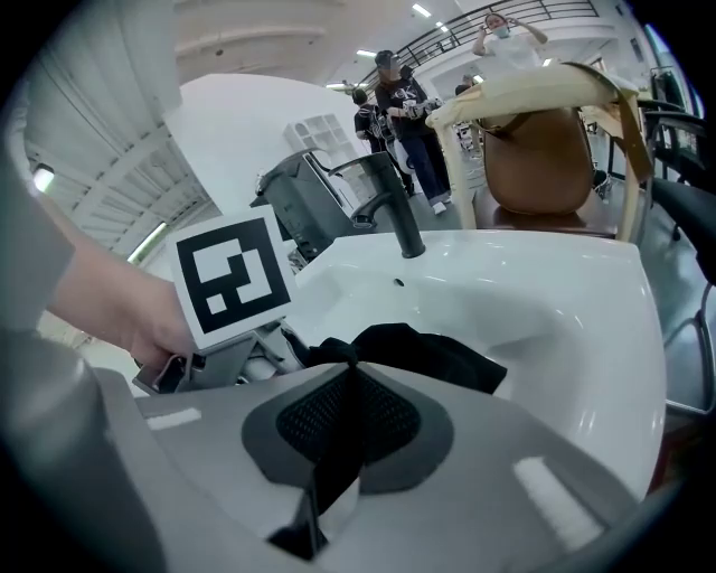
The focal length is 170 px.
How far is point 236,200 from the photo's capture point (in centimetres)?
146.9

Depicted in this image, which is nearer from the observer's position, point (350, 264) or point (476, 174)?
point (350, 264)

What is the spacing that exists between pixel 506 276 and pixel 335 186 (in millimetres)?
1659

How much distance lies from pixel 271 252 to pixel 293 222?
64.22 inches

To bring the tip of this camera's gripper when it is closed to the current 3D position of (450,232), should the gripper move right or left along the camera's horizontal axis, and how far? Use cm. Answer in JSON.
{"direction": "right", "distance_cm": 18.7}

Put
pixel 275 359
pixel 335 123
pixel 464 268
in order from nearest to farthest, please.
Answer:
1. pixel 275 359
2. pixel 464 268
3. pixel 335 123

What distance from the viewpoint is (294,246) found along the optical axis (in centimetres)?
113.1

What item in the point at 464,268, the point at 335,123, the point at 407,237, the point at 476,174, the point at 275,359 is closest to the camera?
the point at 275,359

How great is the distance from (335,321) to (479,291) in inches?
14.10

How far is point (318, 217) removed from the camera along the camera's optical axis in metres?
1.469

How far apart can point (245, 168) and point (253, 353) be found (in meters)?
2.909

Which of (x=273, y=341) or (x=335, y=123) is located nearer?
(x=273, y=341)

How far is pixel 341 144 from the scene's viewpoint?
2.689 metres

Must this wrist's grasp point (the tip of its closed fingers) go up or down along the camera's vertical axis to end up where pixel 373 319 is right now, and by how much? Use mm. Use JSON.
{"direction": "down", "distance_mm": 39}

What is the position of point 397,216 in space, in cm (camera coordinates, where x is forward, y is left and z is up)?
(26.8, -7.3, 10.8)

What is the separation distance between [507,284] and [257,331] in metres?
0.254

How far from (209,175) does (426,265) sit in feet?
7.044

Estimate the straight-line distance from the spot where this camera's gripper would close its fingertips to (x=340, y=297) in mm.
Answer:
402

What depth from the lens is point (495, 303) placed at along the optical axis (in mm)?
173

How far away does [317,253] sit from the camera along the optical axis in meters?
1.667

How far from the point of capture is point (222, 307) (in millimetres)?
79

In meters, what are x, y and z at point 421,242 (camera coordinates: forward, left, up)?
(0.295, -0.123, 0.071)

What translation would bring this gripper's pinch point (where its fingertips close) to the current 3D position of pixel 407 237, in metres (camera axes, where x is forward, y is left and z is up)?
(0.178, -0.101, 0.129)

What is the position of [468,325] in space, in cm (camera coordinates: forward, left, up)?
(22.2, -17.1, -6.6)

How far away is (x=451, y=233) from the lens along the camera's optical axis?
282mm

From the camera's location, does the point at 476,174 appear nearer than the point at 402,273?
No

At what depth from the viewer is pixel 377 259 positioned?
366 millimetres
